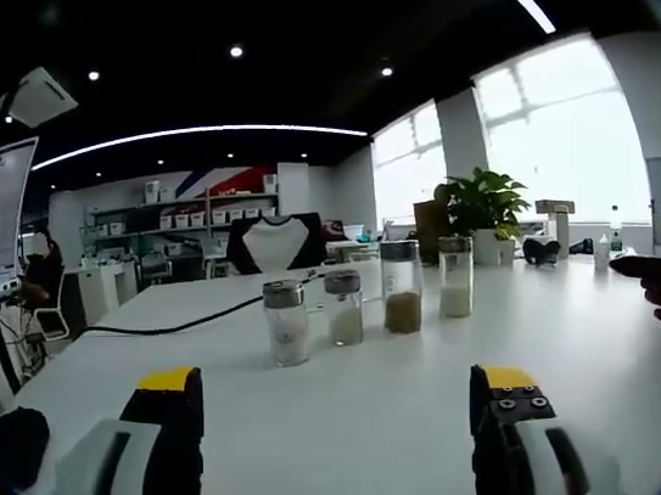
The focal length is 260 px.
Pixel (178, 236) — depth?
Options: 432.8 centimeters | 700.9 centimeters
432.8 centimeters
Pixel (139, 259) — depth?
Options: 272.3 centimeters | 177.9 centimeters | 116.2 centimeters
272.3 centimeters
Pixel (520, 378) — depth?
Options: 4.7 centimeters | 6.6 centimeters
6.6 centimeters
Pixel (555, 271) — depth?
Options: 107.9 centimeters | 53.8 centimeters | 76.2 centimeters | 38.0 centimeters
53.8 centimeters
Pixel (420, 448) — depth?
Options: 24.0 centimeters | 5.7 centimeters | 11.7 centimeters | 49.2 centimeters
11.7 centimeters
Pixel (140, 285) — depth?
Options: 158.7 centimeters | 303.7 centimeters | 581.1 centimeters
303.7 centimeters
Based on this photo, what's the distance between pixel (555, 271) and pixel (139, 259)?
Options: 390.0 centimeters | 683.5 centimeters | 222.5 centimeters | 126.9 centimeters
390.0 centimeters
